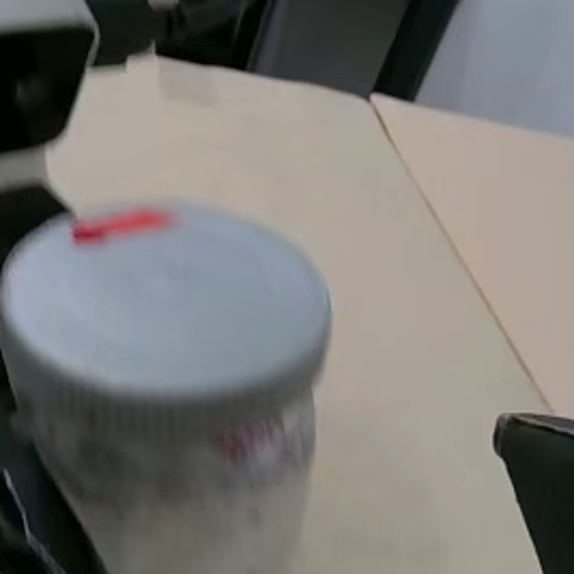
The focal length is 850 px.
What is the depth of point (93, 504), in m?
0.146
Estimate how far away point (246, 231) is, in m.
0.157
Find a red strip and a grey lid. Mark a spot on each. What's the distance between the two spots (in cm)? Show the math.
Red strip: at (138, 220), depth: about 15.7 cm
Grey lid: at (149, 317), depth: about 13.8 cm
Gap across the image: about 1.9 cm
Depth gap = 15.7 - 13.8 = 1.9 cm
Total distance = sqrt(gap across the image^2 + depth gap^2) = sqrt(1.9^2 + 1.9^2) = 2.7 cm
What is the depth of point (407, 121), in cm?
74.0
